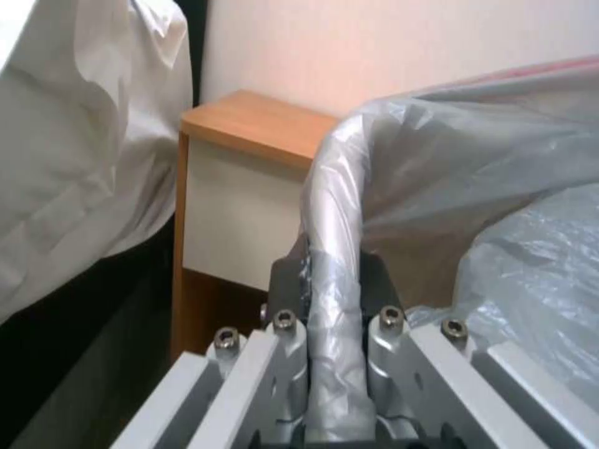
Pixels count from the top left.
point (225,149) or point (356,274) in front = Point (356,274).
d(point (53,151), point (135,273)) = 34.7 cm.
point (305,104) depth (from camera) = 67.2 cm.
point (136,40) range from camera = 39.2 cm.
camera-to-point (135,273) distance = 52.0 cm.
